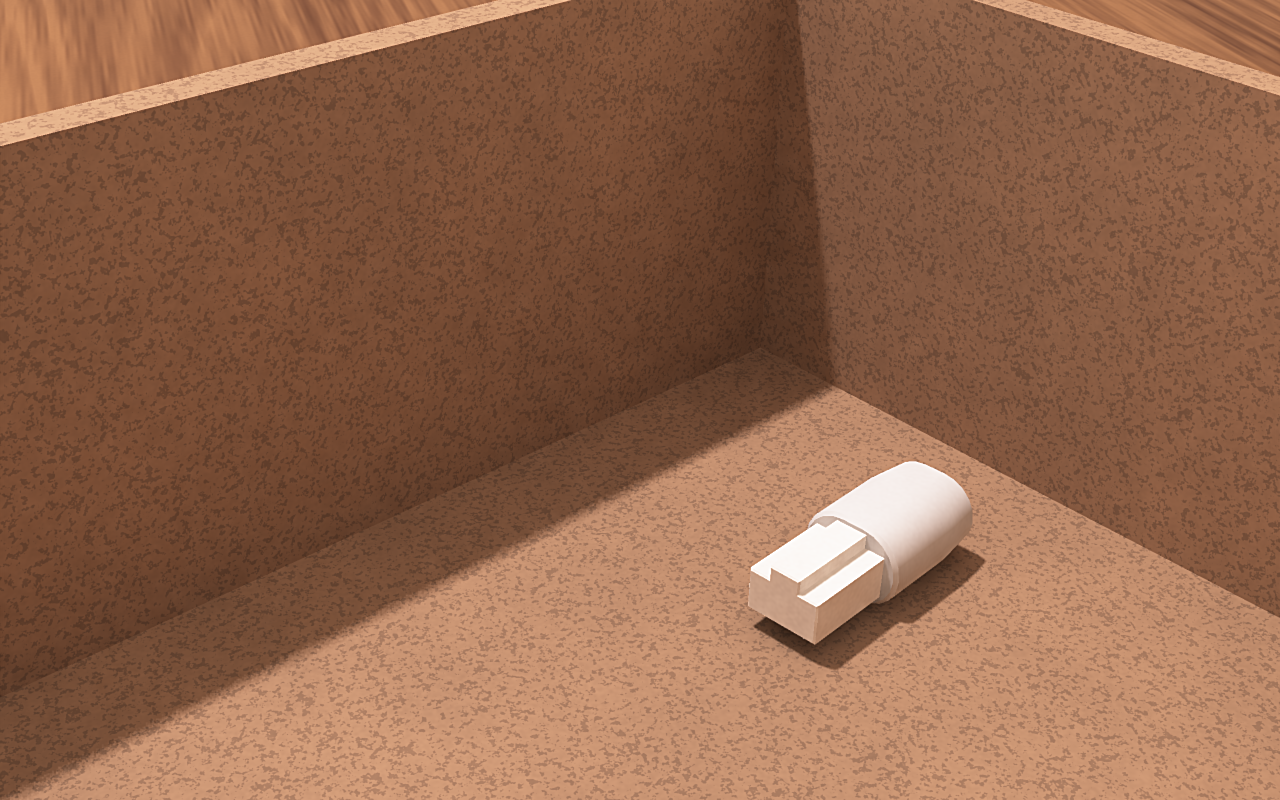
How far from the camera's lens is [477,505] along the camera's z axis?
0.829 ft

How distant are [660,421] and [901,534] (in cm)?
5.7

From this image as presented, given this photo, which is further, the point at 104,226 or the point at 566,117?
the point at 566,117

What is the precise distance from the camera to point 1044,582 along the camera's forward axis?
240 mm

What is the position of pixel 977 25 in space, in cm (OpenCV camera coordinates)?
(4.8, -5.3, 23.9)

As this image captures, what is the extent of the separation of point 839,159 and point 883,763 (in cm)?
10.3

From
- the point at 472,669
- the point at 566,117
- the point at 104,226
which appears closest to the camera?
the point at 104,226

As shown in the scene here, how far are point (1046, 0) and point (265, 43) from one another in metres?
0.222

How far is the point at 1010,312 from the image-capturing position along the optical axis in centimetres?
25.2

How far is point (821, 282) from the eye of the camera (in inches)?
11.02

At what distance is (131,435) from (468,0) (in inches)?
11.16

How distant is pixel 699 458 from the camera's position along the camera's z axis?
26.6cm

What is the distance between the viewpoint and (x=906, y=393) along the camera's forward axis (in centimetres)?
27.4

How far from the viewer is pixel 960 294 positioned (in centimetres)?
25.8

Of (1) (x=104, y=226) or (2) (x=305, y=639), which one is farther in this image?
(2) (x=305, y=639)

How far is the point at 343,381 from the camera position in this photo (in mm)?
232

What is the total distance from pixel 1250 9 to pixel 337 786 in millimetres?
387

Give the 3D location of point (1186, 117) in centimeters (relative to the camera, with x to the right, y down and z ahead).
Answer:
(7.2, -3.7, 21.9)

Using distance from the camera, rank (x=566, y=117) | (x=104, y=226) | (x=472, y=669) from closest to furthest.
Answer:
(x=104, y=226) < (x=472, y=669) < (x=566, y=117)

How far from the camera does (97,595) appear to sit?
217mm

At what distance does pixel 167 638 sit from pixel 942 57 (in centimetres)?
13.7

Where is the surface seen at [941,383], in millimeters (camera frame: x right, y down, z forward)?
(48, -3, 267)
